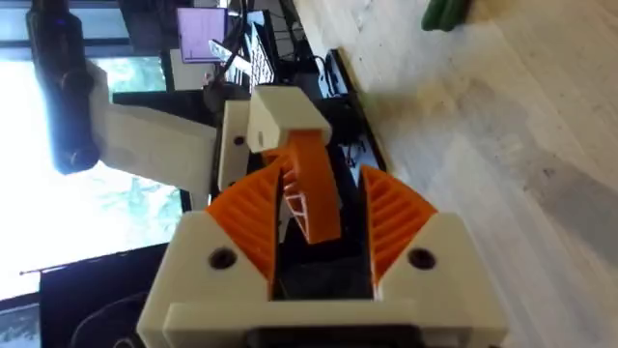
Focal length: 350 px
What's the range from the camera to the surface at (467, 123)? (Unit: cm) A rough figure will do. Approximately 28cm.
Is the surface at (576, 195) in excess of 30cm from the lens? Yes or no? No.
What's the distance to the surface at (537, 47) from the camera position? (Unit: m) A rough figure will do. Approximately 0.21m.
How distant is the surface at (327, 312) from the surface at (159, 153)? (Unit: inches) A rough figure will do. Approximately 9in.
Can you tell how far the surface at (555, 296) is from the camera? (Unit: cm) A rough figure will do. Approximately 23cm.
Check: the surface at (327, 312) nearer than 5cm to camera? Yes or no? No.
